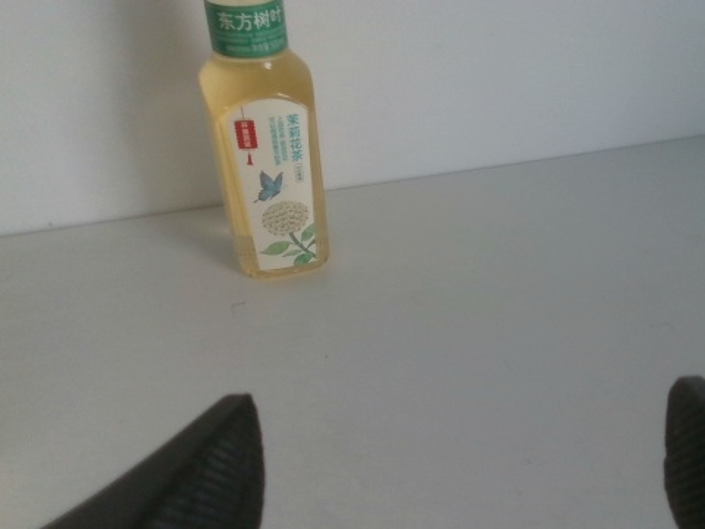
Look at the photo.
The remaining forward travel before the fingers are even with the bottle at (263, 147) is 285 mm.
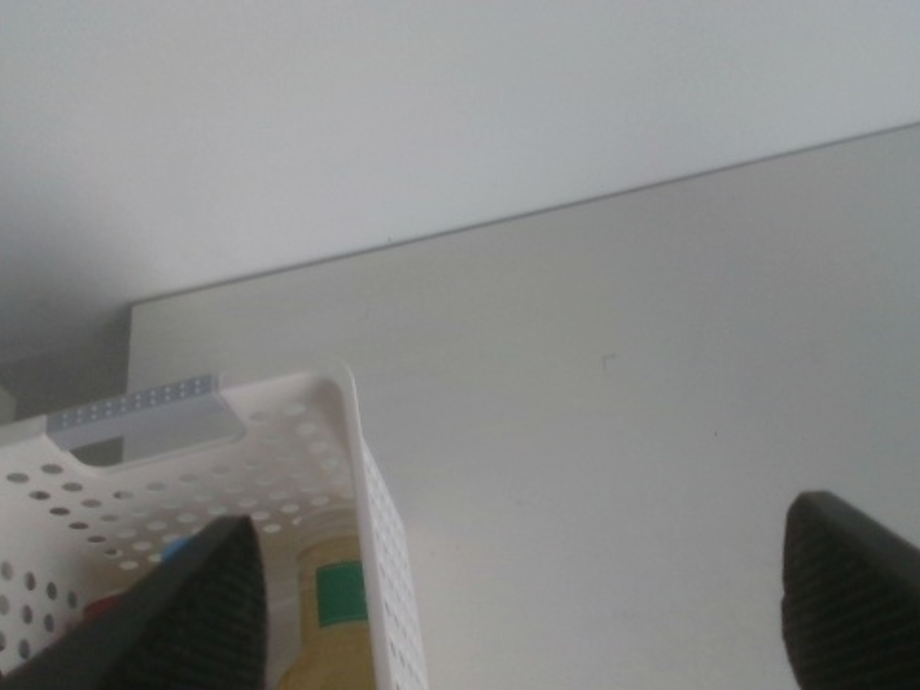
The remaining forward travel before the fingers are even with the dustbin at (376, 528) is 175 mm.
